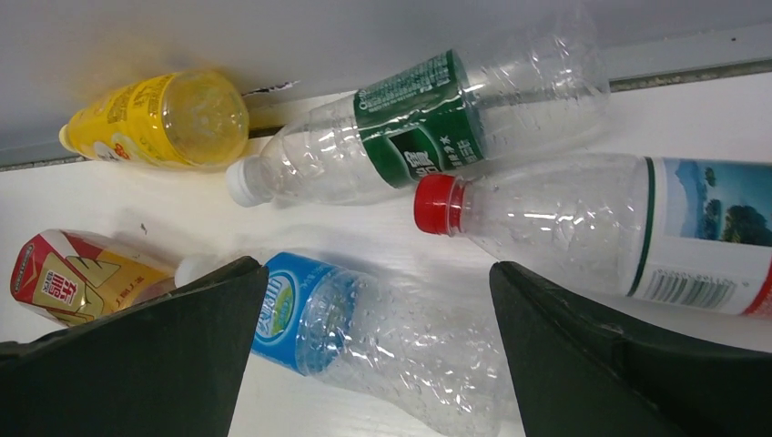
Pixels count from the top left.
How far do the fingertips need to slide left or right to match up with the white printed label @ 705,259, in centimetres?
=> 11.9 right
